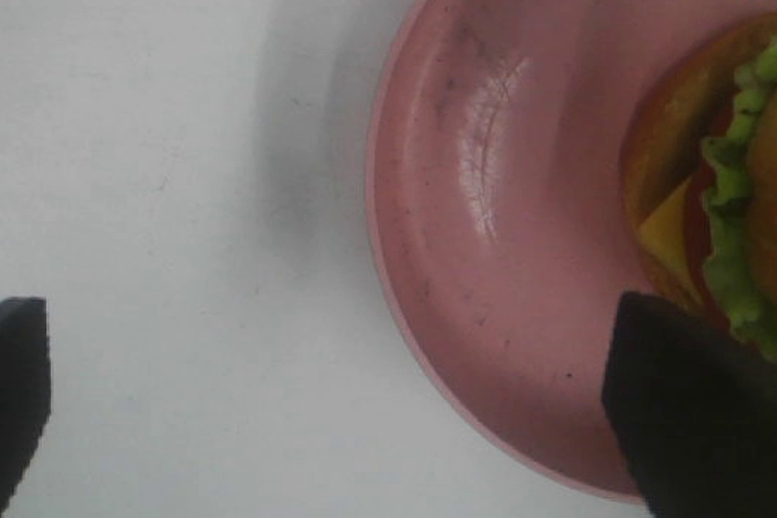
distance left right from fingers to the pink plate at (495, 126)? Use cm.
right 6.0 cm
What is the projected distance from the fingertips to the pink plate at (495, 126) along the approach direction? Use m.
about 0.142 m
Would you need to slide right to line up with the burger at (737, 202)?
yes
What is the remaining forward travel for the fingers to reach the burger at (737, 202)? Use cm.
about 8.2 cm
